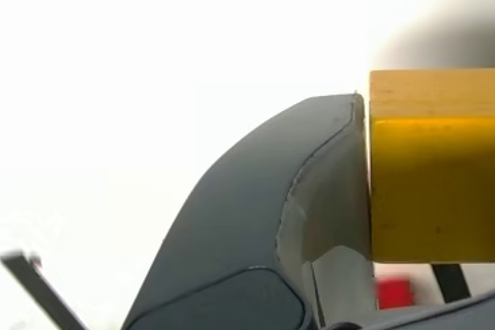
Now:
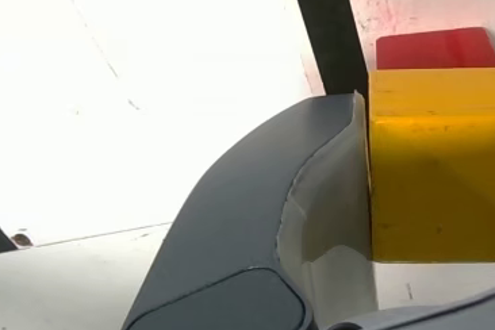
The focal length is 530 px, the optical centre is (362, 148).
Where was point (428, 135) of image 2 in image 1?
moved
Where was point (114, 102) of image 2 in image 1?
hidden
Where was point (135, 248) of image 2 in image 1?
out of view
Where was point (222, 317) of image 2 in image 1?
on the gripper
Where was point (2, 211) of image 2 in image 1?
out of view
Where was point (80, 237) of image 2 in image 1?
out of view
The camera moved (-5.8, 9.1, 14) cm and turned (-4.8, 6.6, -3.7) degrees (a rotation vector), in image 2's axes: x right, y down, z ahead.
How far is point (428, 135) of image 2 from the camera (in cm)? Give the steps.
Match in image 1: it moved, so can't triangulate
Estimated depth ≈ 10.7 cm
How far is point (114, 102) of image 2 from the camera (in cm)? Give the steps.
Match in image 1: hidden, so can't triangulate
Estimated depth ≈ 21.0 cm
